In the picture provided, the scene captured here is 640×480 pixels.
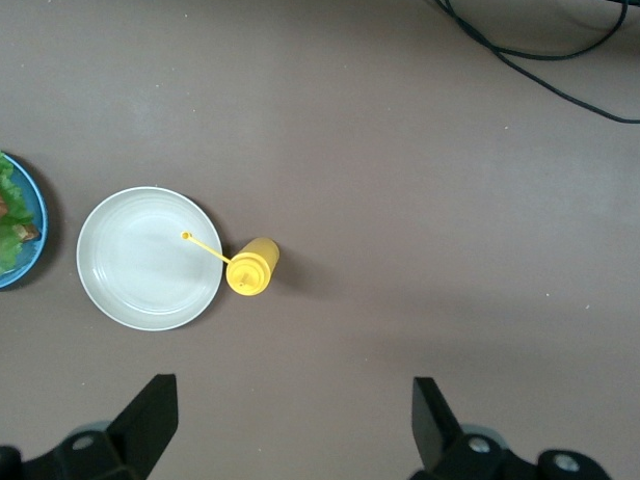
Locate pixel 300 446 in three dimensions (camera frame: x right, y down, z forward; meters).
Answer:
(-0.029, 0.314, 0.609)

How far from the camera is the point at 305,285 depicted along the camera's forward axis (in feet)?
1.897

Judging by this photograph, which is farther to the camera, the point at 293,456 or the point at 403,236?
the point at 293,456

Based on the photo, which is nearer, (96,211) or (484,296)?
(96,211)

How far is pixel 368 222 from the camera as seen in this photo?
568 mm

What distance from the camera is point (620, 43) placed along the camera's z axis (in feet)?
1.784

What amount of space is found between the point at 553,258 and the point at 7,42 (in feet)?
2.658

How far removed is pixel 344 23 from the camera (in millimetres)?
537

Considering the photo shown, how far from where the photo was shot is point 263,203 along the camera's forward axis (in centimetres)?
56.3

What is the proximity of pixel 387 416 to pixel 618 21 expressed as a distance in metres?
0.645

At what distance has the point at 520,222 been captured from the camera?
0.572 m

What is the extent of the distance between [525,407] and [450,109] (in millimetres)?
459

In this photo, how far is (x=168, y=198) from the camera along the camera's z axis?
1.792 feet

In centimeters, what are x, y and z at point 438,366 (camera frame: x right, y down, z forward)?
(17.7, 18.8, 59.5)

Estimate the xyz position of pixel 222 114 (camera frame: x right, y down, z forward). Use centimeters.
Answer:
(-13.2, -17.1, 54.9)

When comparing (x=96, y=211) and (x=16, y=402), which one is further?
(x=16, y=402)

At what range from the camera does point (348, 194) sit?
1.847ft

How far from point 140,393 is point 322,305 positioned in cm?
45.5

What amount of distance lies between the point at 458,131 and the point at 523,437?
475 millimetres

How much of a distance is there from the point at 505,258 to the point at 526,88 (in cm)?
23.8

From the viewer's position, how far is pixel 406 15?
537 millimetres
